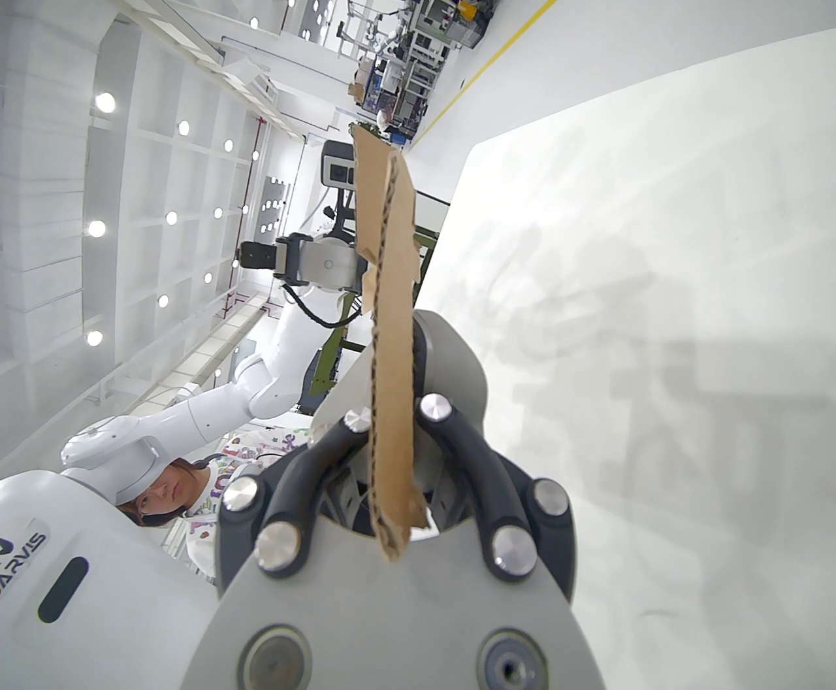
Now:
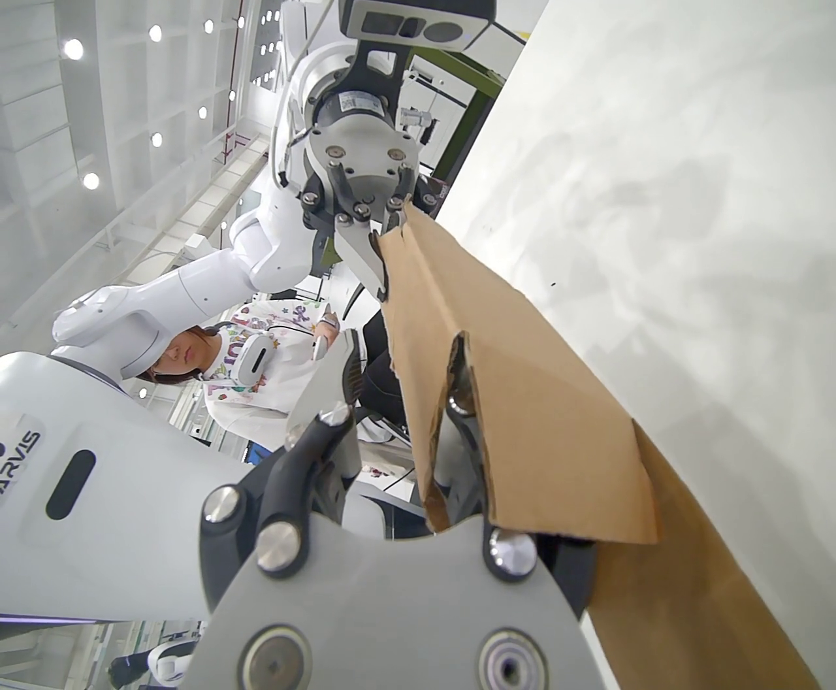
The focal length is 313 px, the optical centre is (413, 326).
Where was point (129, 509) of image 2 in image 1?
[115, 623]
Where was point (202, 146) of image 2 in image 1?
[204, 305]
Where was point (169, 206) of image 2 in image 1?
[166, 359]
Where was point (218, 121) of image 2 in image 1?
[221, 284]
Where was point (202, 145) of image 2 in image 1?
[204, 304]
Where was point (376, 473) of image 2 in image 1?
hidden
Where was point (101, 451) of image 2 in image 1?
[94, 560]
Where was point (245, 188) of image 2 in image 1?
[242, 337]
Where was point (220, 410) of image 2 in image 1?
[201, 551]
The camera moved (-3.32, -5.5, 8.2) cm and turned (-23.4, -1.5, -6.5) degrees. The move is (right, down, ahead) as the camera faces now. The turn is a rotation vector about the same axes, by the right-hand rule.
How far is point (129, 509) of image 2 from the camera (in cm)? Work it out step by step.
Same point in image 1: (115, 623)
Lens distortion: too large to triangulate
Depth ≈ 31.2 cm
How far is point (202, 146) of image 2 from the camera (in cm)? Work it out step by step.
Same point in image 1: (204, 305)
Lens distortion: too large to triangulate
Depth ≈ 512.8 cm
